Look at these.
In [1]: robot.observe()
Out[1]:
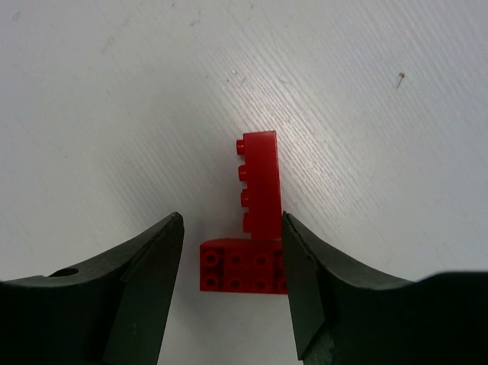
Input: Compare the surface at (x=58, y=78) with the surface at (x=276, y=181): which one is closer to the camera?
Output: the surface at (x=276, y=181)
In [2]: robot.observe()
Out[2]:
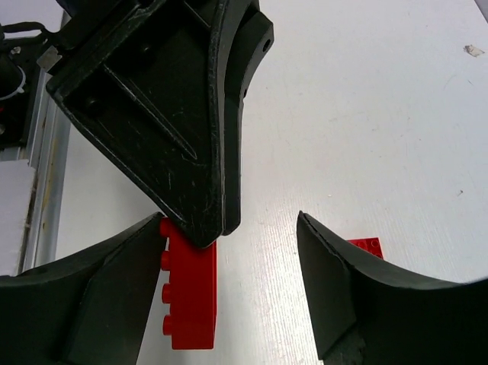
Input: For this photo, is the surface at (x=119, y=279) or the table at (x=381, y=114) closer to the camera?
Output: the surface at (x=119, y=279)
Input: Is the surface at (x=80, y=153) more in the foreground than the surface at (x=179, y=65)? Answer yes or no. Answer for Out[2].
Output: no
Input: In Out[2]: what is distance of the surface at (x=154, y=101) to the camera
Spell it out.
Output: one hundred twenty millimetres
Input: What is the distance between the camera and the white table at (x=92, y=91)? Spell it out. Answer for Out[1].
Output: two hundred three millimetres
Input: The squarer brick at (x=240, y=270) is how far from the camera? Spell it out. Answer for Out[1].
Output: one hundred ninety-three millimetres
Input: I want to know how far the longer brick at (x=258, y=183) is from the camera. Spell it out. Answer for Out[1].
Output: one hundred seventy-four millimetres
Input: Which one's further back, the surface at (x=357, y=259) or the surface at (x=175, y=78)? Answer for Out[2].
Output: the surface at (x=175, y=78)
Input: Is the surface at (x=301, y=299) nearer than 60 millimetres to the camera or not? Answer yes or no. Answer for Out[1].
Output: no
